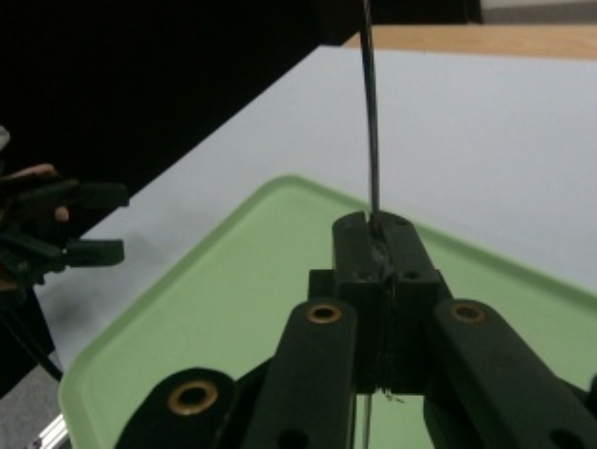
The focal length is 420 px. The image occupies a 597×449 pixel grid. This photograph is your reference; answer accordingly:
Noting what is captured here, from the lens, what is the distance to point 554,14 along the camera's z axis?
4.954ft

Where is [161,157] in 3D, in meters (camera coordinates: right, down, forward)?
(-0.385, -0.189, 1.209)

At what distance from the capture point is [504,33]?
1.572 ft

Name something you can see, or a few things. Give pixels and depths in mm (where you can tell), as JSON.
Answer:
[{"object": "thin handle", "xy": [369, 109]}, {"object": "tray", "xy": [247, 281], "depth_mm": 351}]

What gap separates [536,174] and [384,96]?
0.212m

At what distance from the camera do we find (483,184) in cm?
30.9

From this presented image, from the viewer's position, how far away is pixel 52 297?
0.474m

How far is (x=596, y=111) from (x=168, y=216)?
1.405ft

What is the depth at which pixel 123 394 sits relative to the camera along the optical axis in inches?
12.90

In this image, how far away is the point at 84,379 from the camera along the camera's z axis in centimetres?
35.6

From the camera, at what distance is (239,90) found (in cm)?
128.9

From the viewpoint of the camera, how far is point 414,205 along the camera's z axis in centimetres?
32.8

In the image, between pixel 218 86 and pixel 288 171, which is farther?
pixel 218 86

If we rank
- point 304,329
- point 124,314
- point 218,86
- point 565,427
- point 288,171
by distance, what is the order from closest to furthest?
point 565,427
point 304,329
point 124,314
point 288,171
point 218,86

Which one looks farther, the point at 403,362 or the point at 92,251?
the point at 92,251

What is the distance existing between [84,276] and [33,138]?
2.345 feet

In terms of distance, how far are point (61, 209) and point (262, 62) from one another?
1036 millimetres

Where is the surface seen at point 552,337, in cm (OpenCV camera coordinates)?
(13.8, 6.1, 21.3)
